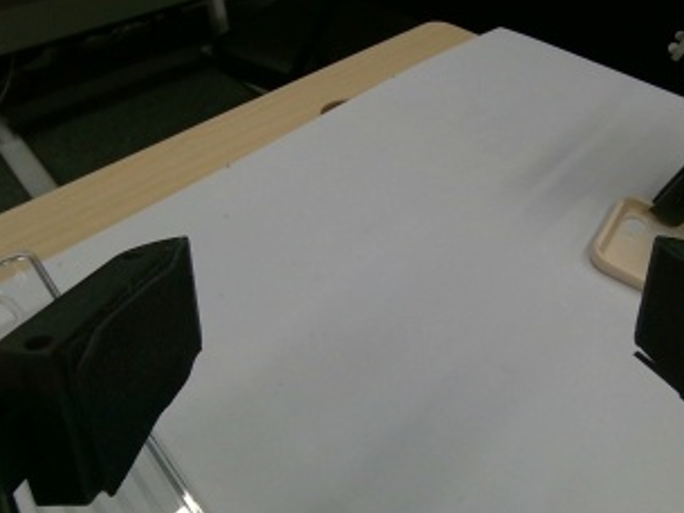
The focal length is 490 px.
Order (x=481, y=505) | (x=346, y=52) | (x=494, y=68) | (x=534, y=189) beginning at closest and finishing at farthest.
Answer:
(x=481, y=505), (x=534, y=189), (x=494, y=68), (x=346, y=52)

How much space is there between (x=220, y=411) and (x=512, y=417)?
0.523 ft

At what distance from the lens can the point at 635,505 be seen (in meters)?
0.23

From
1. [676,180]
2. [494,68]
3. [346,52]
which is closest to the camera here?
[676,180]

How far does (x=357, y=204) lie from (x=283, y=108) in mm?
185

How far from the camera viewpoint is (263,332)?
11.92 inches

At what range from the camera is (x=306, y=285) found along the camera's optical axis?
0.33 metres

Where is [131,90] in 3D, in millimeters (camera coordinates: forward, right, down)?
(1668, -694, -550)

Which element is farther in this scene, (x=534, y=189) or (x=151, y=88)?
(x=151, y=88)

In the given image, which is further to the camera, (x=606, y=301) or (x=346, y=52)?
(x=346, y=52)

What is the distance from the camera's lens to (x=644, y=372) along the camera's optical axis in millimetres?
271

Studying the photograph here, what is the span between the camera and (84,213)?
1.340ft

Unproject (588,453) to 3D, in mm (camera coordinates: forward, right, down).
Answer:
(244, 130, 104)

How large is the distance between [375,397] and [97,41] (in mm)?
2066

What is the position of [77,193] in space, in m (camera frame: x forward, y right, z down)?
(0.424, -0.219, -0.052)

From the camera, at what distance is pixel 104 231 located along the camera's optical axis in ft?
1.20

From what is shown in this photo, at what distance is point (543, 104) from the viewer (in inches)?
18.18

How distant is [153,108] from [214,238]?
141.1 centimetres

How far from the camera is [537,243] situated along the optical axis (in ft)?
1.12

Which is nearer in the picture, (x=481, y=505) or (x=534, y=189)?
(x=481, y=505)

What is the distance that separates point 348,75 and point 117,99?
1.34 metres

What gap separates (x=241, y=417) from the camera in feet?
0.88

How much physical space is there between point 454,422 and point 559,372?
0.07m
